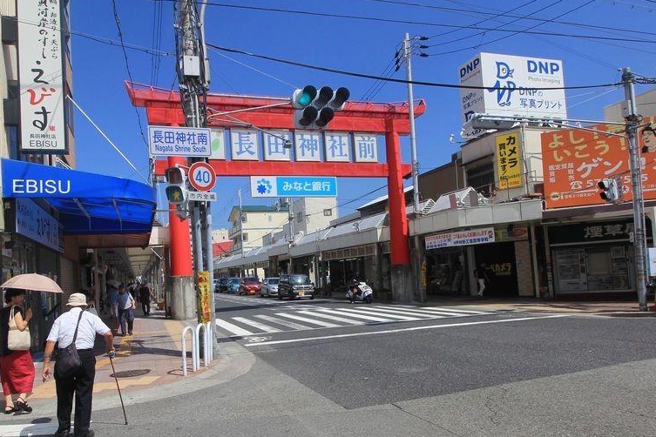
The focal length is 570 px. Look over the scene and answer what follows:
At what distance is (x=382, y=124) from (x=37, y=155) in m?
18.2

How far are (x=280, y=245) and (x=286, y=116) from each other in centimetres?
2850

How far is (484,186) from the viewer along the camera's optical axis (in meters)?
31.8

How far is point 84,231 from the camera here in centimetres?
1775

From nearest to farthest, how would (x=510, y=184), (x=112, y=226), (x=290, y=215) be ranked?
(x=112, y=226) → (x=510, y=184) → (x=290, y=215)

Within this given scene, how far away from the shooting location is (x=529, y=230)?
28.4m

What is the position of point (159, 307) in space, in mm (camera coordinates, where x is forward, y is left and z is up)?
(35636, 10940, -5795)

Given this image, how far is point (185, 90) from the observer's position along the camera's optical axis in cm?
1265

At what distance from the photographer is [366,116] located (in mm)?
28078

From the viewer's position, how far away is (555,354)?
10.7 meters

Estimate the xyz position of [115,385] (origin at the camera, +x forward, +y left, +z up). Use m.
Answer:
(9.72, 3.83, -3.00)

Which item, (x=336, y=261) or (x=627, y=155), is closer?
(x=627, y=155)

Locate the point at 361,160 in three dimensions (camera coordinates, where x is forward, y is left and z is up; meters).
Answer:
(27.76, -1.53, 2.76)

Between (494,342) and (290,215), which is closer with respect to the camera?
(494,342)

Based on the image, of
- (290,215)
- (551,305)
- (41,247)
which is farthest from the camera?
(290,215)

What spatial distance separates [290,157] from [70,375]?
20611 mm

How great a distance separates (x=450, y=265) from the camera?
116 feet

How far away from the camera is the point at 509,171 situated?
96.6 feet

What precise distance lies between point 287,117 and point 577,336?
1700cm

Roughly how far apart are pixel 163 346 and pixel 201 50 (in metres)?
7.66

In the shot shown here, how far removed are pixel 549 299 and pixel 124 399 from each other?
76.1 feet

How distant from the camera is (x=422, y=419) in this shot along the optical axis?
662cm

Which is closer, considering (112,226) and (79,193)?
(79,193)
